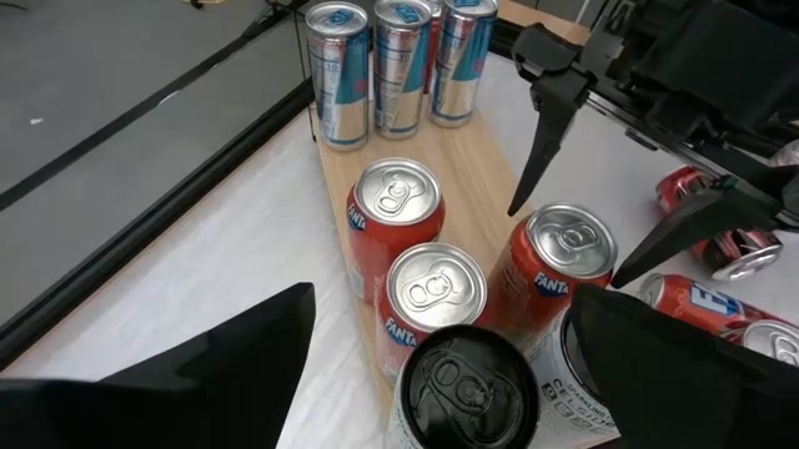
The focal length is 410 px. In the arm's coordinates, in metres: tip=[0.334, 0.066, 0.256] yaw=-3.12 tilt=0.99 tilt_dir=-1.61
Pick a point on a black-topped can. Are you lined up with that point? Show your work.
Black-topped can: at (465, 407)
Where the gripper would land if lowered vertically: (415, 369)
Offset right in the image: about 0.019 m
Offset up in the image: about -0.013 m
Image right, in the arm's axes = (cos(yaw), sin(yaw)) = (cos(-3.12), sin(-3.12)) = (-1.000, -0.022)
Image up, in the arm's axes = (-sin(yaw), cos(yaw)) = (0.022, -1.000)
Move = offset right * image right + offset up * image up = 0.019 * (-1.000, -0.022) + (-0.013) * (0.022, -1.000) = (-0.019, 0.013) m
Target = tip + move = (0.334, 0.066) + (-0.019, 0.013) = (0.315, 0.079) m
Length of the move = sqrt((-0.019)^2 + 0.013^2) = 0.023 m
Lined up (within 0.02 m)? 0.023 >= 0.02, so no
